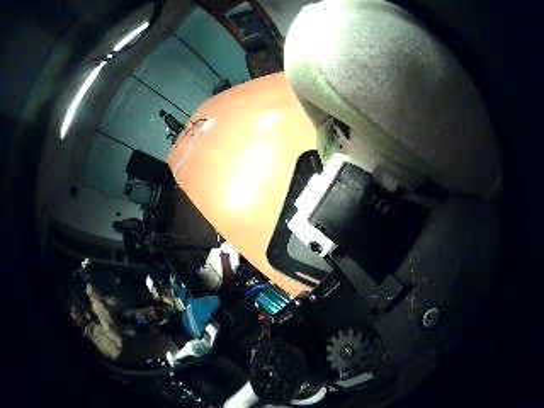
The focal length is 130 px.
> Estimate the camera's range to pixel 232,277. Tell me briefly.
Maybe 1.061 m.
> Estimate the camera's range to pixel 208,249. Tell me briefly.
Maybe 1.180 m.
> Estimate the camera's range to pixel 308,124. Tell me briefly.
Maybe 0.565 m.
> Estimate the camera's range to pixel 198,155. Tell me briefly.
Maybe 1.013 m.
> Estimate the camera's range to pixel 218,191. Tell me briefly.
Maybe 0.725 m.
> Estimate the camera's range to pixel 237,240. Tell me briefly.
Maybe 0.568 m.
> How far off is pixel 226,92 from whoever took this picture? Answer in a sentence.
Pixel 226,92 sits about 1.308 m away.
